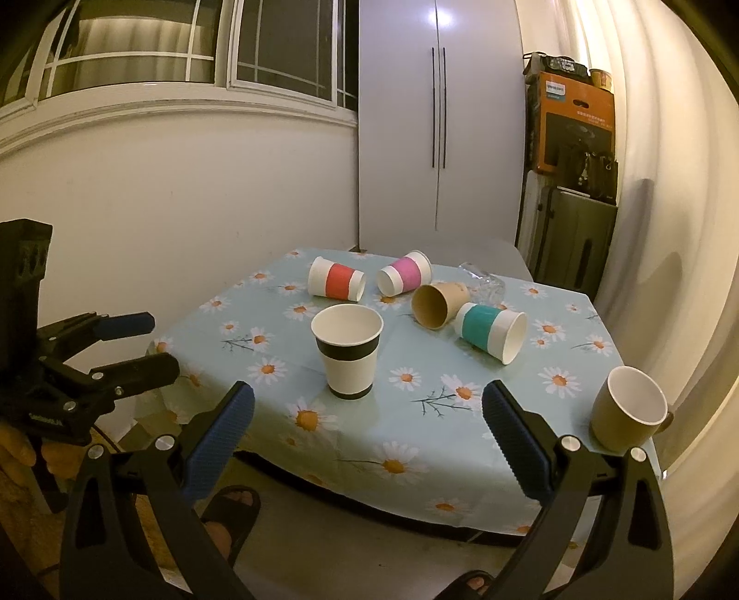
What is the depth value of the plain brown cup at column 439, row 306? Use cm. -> Looks like 42.4 centimeters.
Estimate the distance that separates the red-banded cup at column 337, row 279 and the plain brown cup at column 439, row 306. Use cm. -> Approximately 17.7 centimeters.
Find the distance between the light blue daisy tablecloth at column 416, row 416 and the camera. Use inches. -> Maybe 11.4 inches.
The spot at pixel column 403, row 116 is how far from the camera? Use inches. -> The depth is 54.4 inches.
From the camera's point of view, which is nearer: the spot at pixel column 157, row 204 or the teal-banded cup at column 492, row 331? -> The closer one is the teal-banded cup at column 492, row 331.
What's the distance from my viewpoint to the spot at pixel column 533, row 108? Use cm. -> It's about 102.6 centimeters away.
